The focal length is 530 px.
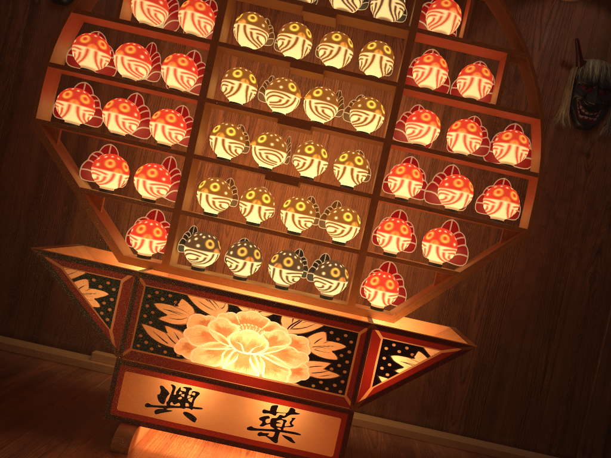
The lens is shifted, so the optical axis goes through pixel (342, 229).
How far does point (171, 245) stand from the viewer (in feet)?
6.64

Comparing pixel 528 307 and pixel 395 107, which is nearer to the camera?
pixel 395 107

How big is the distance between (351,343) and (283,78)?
1039mm

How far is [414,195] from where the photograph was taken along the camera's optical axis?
2069mm

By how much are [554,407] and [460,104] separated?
5.39 ft

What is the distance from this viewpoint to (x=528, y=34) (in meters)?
2.65

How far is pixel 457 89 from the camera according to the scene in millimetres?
2100

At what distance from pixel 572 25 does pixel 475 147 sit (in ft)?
3.71

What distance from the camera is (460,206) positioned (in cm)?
206

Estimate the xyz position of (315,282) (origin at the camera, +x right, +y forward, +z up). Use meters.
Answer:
(-0.10, 2.05, -0.21)

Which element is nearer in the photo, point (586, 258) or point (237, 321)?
point (237, 321)

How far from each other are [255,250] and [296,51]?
0.79 m

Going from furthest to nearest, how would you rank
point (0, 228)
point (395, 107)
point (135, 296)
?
point (0, 228), point (395, 107), point (135, 296)

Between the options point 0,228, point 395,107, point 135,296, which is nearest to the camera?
point 135,296

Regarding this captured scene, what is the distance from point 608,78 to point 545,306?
45.7 inches

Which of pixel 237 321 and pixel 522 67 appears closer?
pixel 237 321

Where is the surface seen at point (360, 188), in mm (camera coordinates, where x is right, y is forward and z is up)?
(92, 2655, 203)

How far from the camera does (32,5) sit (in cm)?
262

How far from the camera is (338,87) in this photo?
2.65 meters

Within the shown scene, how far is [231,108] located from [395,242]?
815 mm

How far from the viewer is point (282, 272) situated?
6.62 feet

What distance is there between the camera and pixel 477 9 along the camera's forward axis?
2.65m

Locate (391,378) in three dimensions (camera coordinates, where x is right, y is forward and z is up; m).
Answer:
(0.18, 1.91, -0.54)
